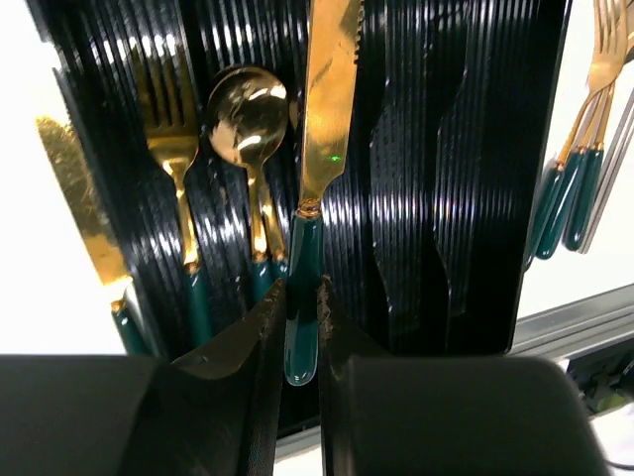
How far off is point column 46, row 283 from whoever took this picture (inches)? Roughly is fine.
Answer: The camera is 8in from point column 46, row 283.
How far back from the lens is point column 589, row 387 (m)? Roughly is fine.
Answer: It's roughly 0.41m from the lens.
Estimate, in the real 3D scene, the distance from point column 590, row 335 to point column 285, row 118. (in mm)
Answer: ~385mm
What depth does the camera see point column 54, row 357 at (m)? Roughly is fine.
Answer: Point column 54, row 357 sits about 0.03m away.
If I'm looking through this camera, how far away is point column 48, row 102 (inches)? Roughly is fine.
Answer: 7in.
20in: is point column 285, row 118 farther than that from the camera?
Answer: no
